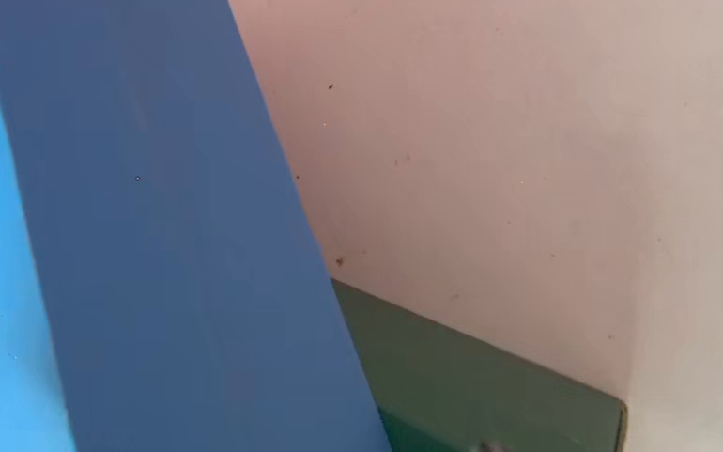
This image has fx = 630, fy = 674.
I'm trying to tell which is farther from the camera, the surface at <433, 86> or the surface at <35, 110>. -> the surface at <433, 86>
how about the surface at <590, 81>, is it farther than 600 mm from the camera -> no
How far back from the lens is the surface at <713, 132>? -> 280 mm
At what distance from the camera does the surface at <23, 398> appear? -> 111 mm
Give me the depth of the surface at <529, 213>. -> 306 mm
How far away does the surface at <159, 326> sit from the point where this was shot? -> 133 mm
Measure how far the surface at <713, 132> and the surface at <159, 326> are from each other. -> 233 mm
